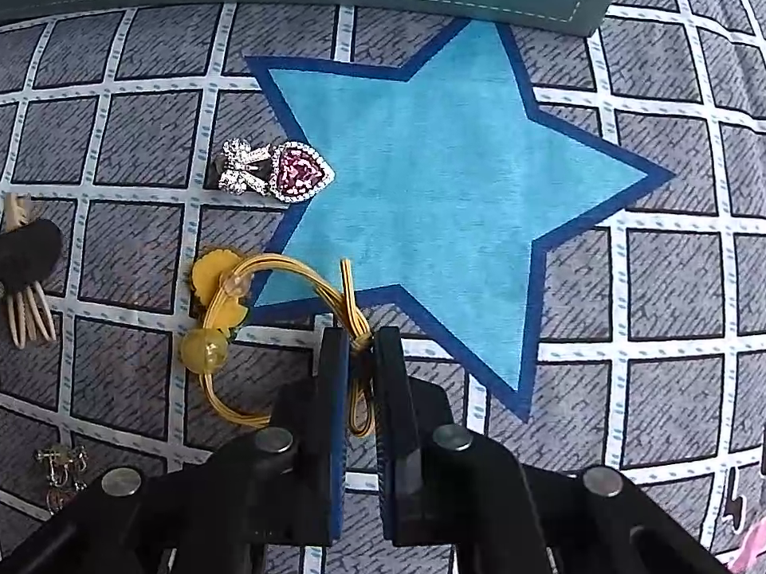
Hey, how wide's the pink heart pendant? (Unit: mm) Leave out the unit.
16
What is the distance between the pink heart pendant seen at (300, 175) and the blue star seen at (455, 189), measured point to point? (Unit: mm) Leave out the unit.
39
Range to the pink heart pendant? (Unit: mm) Leave out the unit.
122
